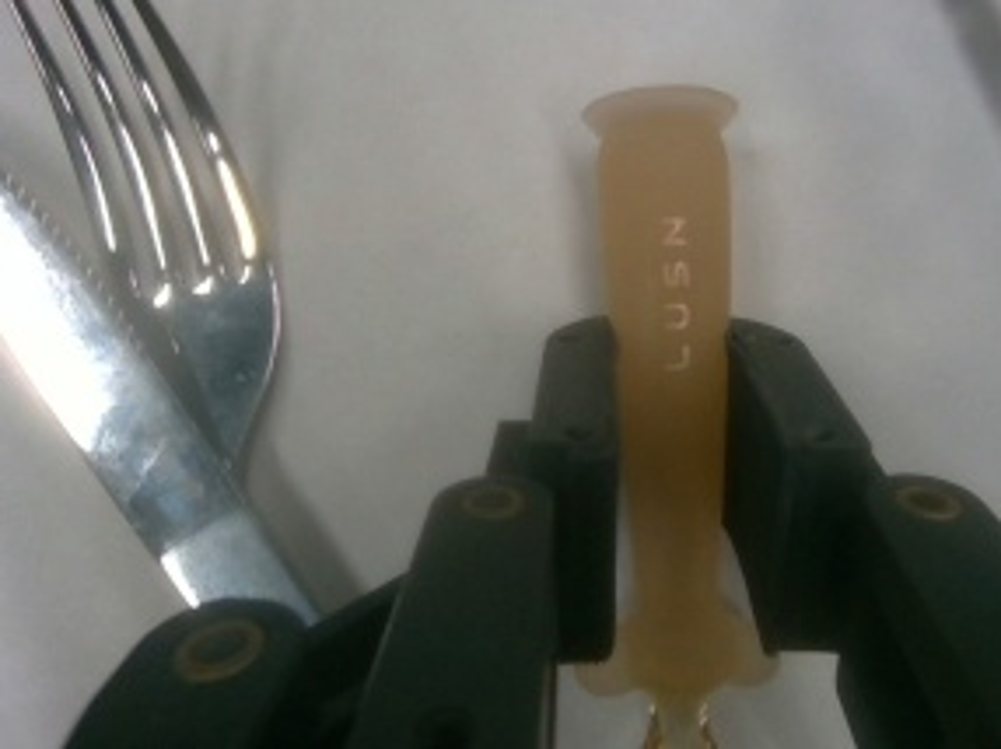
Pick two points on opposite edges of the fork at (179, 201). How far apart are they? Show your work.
True size ≈ 2.4 cm
Edges: (94, 232), (243, 179)
Size in pixels = √((243 - 94)² + (232 - 179)²) = 158 px
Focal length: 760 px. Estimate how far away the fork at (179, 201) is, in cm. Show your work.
Depth = focal length × true size / size in pixels = 760 × 2.4 / 158 = 11.5 cm
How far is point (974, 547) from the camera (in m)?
0.060
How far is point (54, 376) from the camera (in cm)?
10.6
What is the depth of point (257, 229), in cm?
11.5
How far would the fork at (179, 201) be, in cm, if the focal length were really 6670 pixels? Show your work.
Depth = focal length × true size / size in pixels = 6670 × 2.4 / 158 = 101.3 cm
